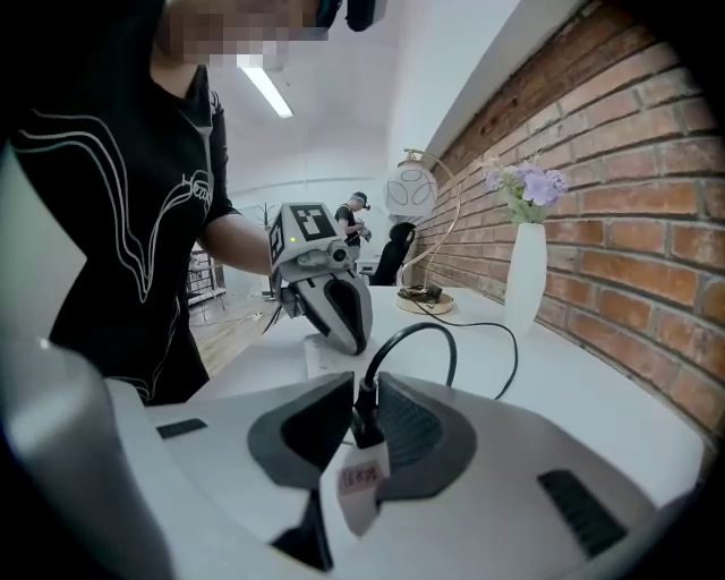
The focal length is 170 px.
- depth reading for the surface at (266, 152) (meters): 2.481
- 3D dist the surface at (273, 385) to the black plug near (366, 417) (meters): 0.122
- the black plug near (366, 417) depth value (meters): 0.099
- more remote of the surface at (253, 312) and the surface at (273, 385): surface at (253, 312)
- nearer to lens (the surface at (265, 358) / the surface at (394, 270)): surface at (265, 358)
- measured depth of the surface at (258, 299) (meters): 3.020
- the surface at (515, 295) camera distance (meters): 0.264
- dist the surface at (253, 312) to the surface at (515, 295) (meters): 3.030
